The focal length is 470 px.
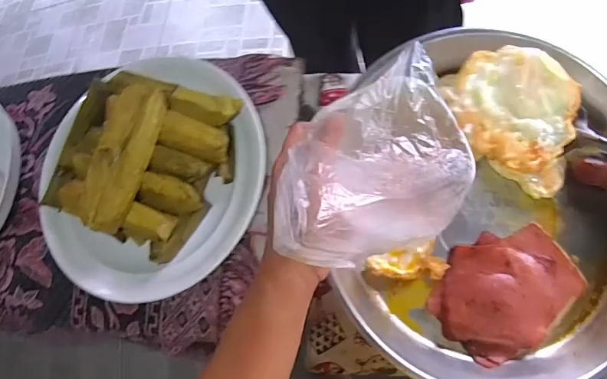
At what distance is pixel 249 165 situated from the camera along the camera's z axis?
0.460m

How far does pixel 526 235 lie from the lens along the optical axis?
0.456 m

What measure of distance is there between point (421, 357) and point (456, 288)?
0.251 ft

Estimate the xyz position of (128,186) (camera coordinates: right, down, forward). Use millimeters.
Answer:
(-166, -7, 427)

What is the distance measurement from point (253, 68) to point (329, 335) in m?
0.296

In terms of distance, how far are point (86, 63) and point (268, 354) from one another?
1624 mm

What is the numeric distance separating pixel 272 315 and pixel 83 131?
0.317m

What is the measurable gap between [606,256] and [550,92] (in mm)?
279

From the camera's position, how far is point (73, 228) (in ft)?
1.575

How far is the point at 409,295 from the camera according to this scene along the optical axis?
1.471 feet

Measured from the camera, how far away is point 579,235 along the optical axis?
17.72 inches

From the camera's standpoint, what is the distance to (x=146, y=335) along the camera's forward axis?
1.519 feet

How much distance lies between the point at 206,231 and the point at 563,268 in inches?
14.66

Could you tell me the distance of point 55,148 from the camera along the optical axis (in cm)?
48.4

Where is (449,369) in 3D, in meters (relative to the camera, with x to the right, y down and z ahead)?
(0.141, 0.174, 0.420)

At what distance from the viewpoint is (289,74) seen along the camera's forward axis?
0.511m

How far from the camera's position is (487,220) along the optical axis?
467mm

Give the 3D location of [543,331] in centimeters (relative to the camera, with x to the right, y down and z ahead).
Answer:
(24.3, 13.9, 41.8)
